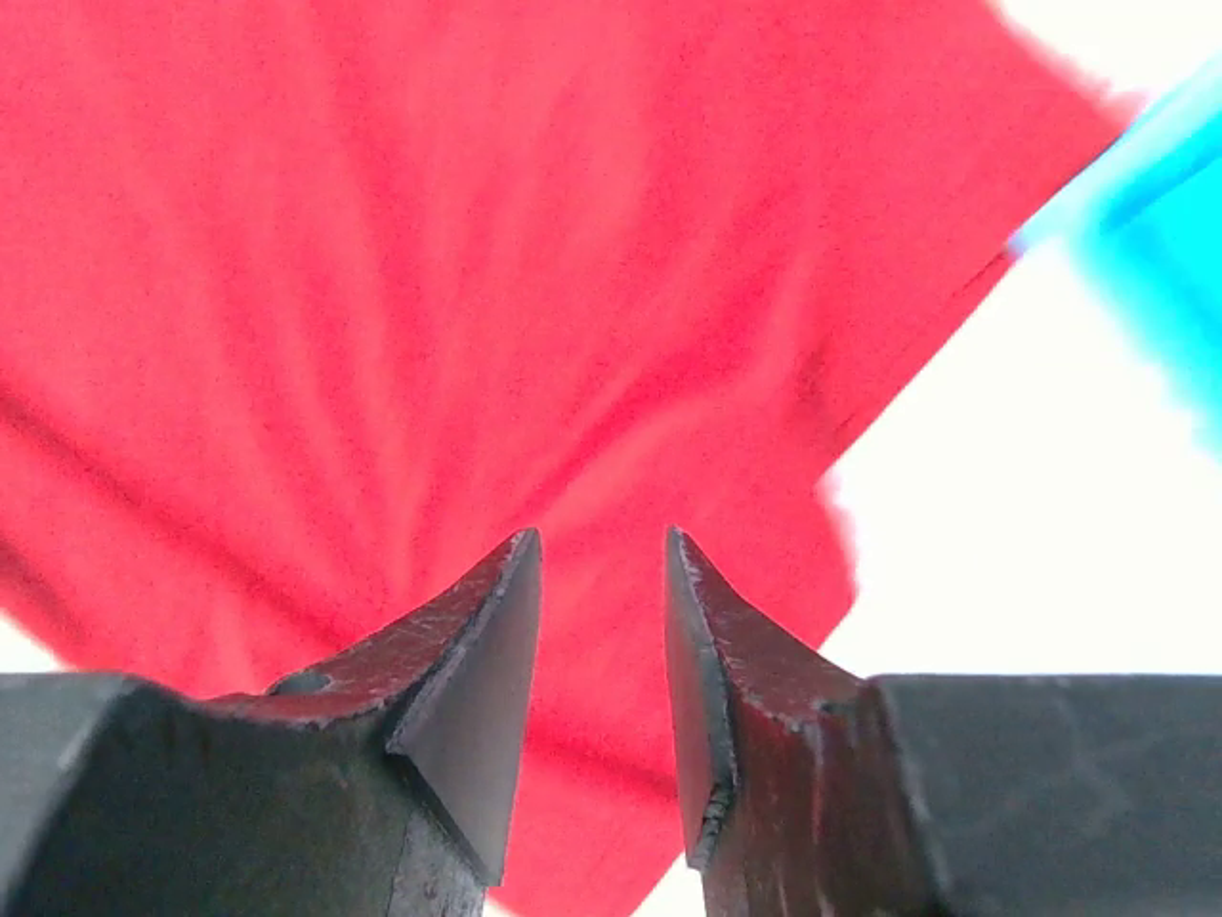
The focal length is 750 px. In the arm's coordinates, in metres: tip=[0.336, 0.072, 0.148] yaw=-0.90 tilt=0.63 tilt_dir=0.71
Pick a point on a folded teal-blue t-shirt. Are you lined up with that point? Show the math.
Folded teal-blue t-shirt: at (1165, 211)
Where the gripper would land, going straight down: (625, 416)
Offset right in the picture: about 0.184 m
Offset up in the picture: about 0.073 m
Picture right, in the arm's axes = (cos(yaw), sin(yaw)) = (cos(-0.90), sin(-0.90)) = (0.622, -0.783)
Picture up, in the arm's axes = (-sin(yaw), cos(yaw)) = (0.783, 0.622)
Move = offset right * picture right + offset up * picture up = 0.184 * (0.622, -0.783) + 0.073 * (0.783, 0.622) = (0.172, -0.099) m
New position = tip + move = (0.336, 0.072) + (0.172, -0.099) = (0.508, -0.027) m
Distance to move = sqrt(0.172^2 + (-0.099)^2) = 0.198 m
Lined up (within 0.02 m)? 0.198 >= 0.02, so no
